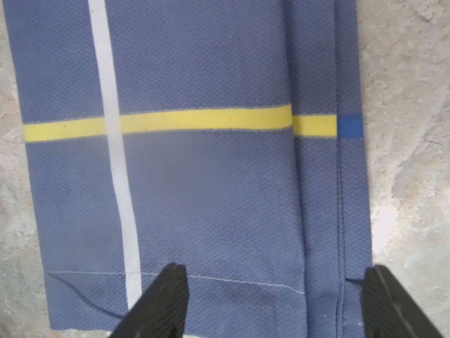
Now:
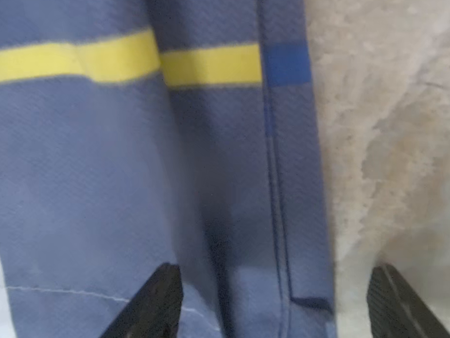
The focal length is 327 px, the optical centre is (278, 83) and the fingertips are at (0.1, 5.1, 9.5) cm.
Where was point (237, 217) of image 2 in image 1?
[315, 220]
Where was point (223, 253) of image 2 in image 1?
[306, 246]
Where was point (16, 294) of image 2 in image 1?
[148, 278]
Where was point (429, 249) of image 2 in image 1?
[434, 244]
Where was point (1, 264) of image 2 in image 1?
[140, 255]
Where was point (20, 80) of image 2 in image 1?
[180, 130]
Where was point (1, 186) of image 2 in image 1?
[150, 199]
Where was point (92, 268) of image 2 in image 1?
[209, 258]
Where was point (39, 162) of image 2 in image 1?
[182, 183]
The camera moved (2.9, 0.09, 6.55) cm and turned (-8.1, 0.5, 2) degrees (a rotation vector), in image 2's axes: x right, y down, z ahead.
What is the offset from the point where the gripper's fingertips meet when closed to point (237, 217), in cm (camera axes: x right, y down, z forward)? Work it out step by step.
In image 1: (315, 220)
Lens distortion: small
Without the rotation = (315, 220) rotated by (8.1, -0.5, -2) degrees = (314, 167)
Shift in x = 314 - 237 = 77 px
Pixels from centre = 314 - 278 = 36 px
Depth = (focal length × move right - pixels from centre × move ahead) / shift = (327 × 2.9 - 36 × 6.55) / 77 = (948.3 - 235.8) / 77 = 712.5 / 77 = 9.3 cm
Right of the camera ≈ -1.1 cm
Down from the camera ≈ 3.5 cm
From the fingertips = (right, down, depth) - fingertips = (-1.1, 3.5, 9.3) - (0.1, 5.1, 9.5) = (-1.2, -1.6, -0.2) cm
Between the fingers? maybe
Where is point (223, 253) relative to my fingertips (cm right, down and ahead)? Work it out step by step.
In image 1: (306, 246)
Lens distortion: small
Without the rotation = (306, 246) rotated by (8.1, -0.5, -2) degrees = (306, 191)
Shift in x = 306 - 223 = 83 px
Pixels from centre = 306 - 278 = 28 px
Depth = (focal length × move right - pixels from centre × move ahead) / shift = (327 × 2.9 - 28 × 6.55) / 83 = (948.3 - 183.4) / 83 = 764.9 / 83 = 9.2 cm
Right of the camera ≈ -1.5 cm
Down from the camera ≈ 4.5 cm
From the fingertips = (right, down, depth) - fingertips = (-1.5, 4.5, 9.2) - (0.1, 5.1, 9.5) = (-1.6, -0.6, -0.3) cm
Between the fingers? yes
